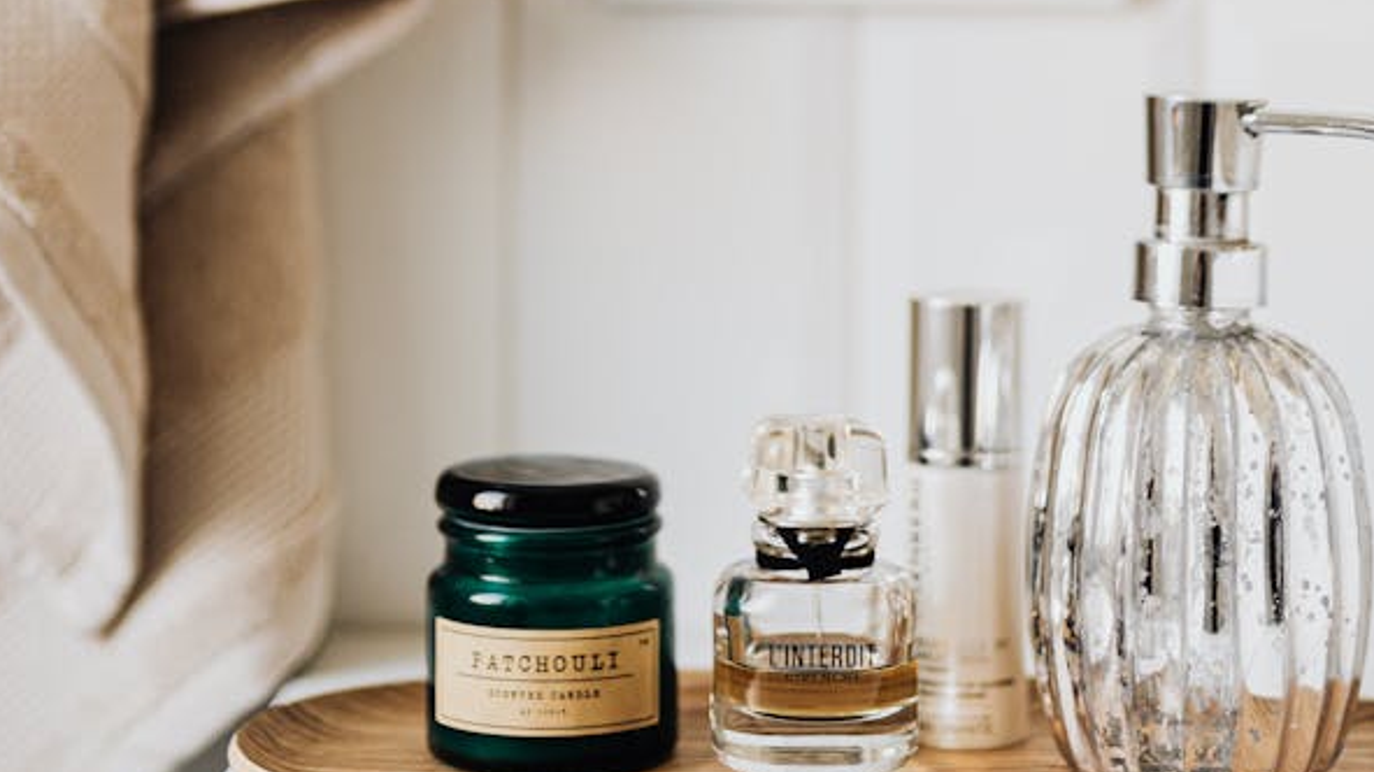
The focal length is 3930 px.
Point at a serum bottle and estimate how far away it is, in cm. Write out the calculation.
Location: (965, 519)
Opposite edges: (961, 298), (970, 749)
Size in the image = √((970 - 961)² + (749 - 298)²) = 451 px
True size ≈ 12.0 cm
Depth = focal length · true size / size in the image = 3930 · 12.0 / 451 = 104.6 cm
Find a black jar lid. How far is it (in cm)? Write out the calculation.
Location: (547, 489)
Opposite edges: (435, 487), (656, 494)
Size in the image = √((656 - 435)² + (494 - 487)²) = 221 px
True size ≈ 5.7 cm
Depth = focal length · true size / size in the image = 3930 · 5.7 / 221 = 101.4 cm
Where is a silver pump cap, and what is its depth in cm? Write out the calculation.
Location: (1219, 194)
Opposite edges: (1149, 305), (1277, 108)
Size in the image = √((1277 - 1149)² + (305 - 108)²) = 235 px
True size ≈ 6.0 cm
Depth = focal length · true size / size in the image = 3930 · 6.0 / 235 = 100.3 cm
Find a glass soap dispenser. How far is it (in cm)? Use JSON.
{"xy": [1200, 505], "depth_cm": 99.5}
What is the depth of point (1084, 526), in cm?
100.2
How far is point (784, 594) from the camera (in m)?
0.996
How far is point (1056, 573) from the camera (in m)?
1.006
